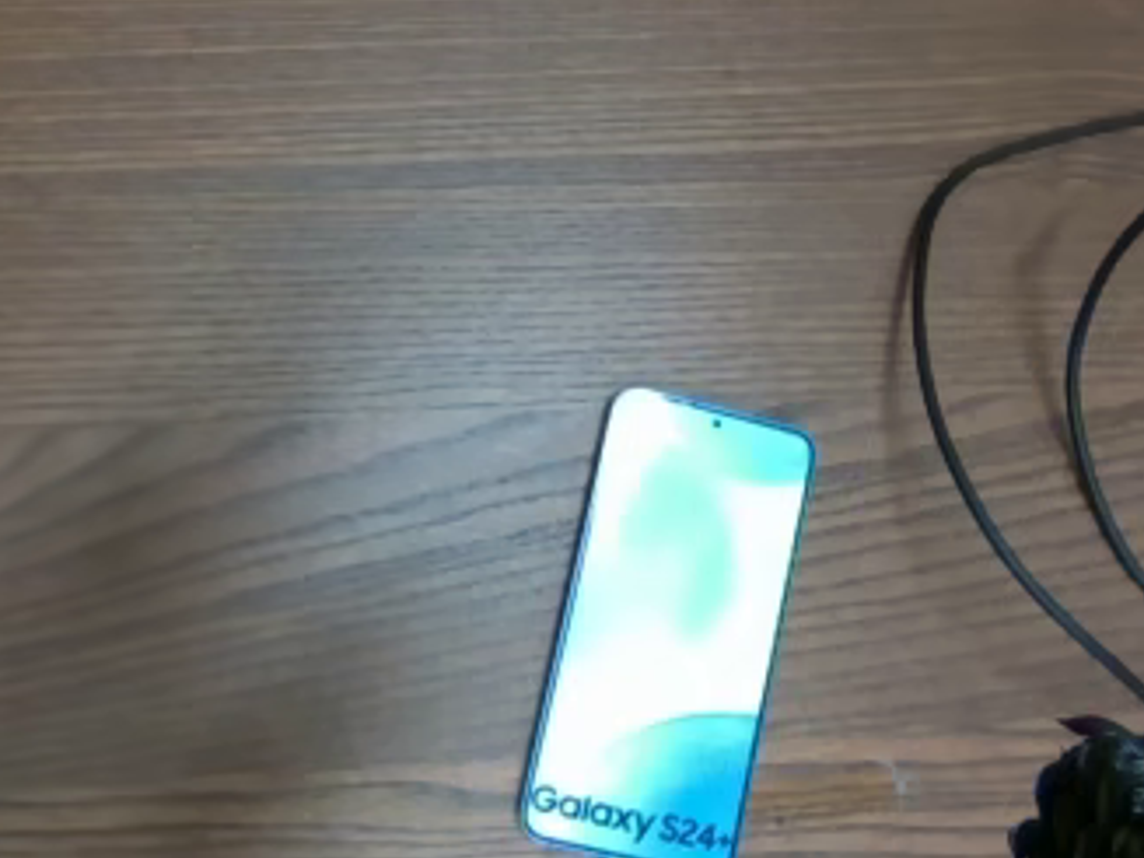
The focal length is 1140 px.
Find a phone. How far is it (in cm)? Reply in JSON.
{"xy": [652, 702], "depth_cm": 38.9}
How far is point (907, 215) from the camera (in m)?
0.426
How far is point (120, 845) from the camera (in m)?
0.376
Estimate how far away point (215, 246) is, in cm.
40.1
